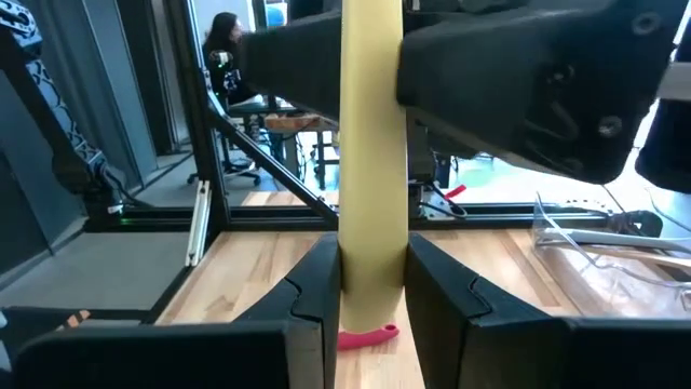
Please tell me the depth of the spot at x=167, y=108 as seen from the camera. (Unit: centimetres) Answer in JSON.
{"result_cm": 357.5}
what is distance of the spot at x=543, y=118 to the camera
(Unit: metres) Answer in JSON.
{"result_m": 0.084}
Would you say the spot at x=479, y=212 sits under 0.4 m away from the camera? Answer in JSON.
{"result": false}
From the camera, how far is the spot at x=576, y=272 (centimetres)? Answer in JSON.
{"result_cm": 51.9}
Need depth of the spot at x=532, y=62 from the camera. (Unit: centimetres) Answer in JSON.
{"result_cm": 7.9}
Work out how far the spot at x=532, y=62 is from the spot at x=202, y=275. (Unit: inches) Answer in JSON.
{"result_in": 22.6}
